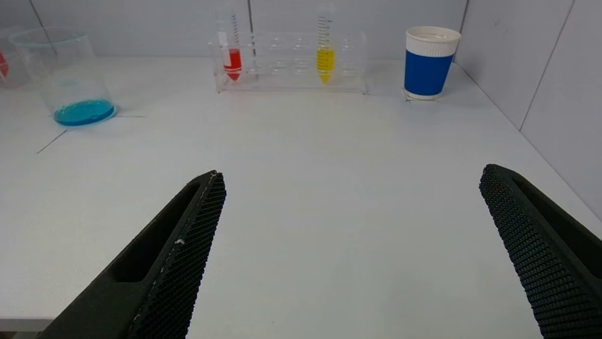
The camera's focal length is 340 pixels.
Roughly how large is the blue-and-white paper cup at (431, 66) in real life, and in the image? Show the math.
Physical size ~ 11.0 cm
Edge pixels: (430, 99), (433, 26)
Apparent size = sqrt((433 - 430)**2 + (99 - 26)**2) = 73 px
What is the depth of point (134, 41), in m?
0.658
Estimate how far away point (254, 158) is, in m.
0.393
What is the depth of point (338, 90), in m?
0.544
